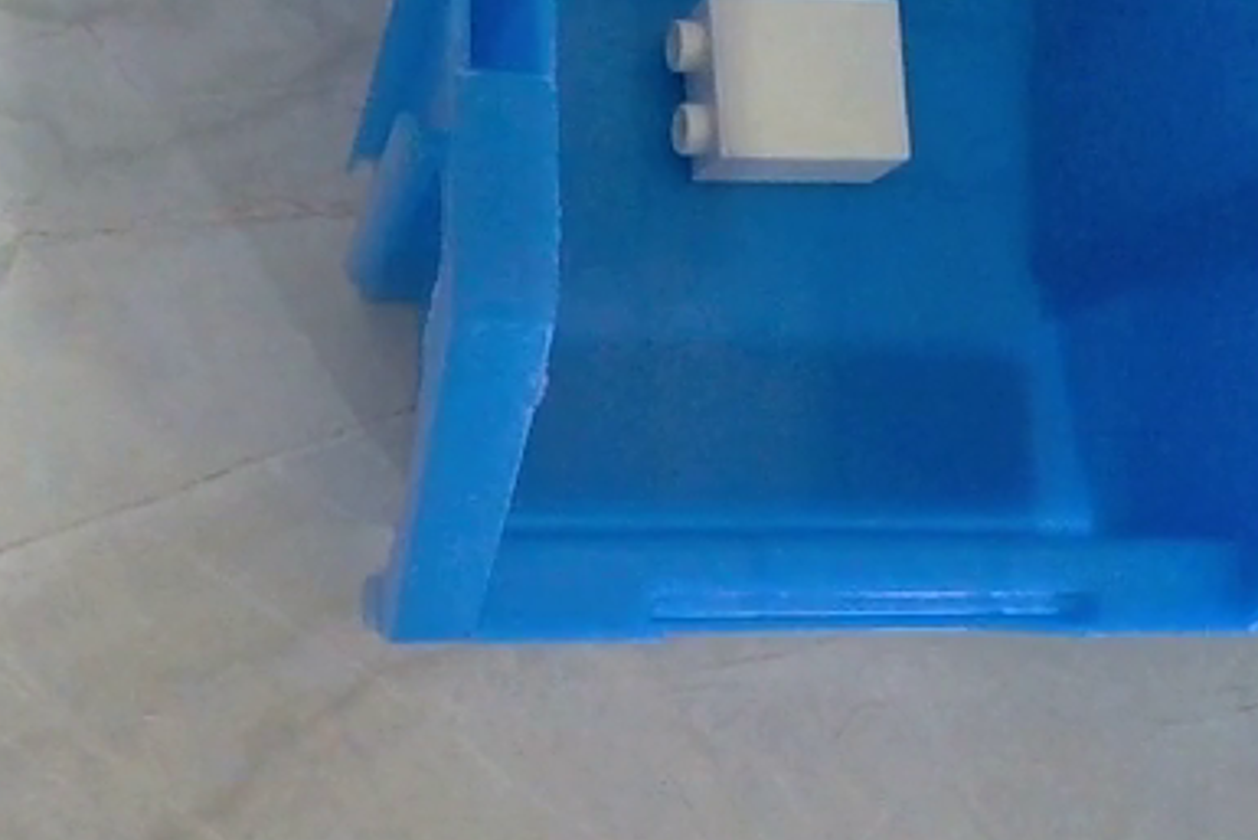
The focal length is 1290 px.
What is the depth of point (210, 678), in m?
0.228
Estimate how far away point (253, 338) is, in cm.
23.3
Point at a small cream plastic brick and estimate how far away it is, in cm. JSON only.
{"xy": [795, 83], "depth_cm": 23.7}
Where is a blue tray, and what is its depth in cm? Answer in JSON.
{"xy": [1187, 344], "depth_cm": 22.1}
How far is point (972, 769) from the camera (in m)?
0.258
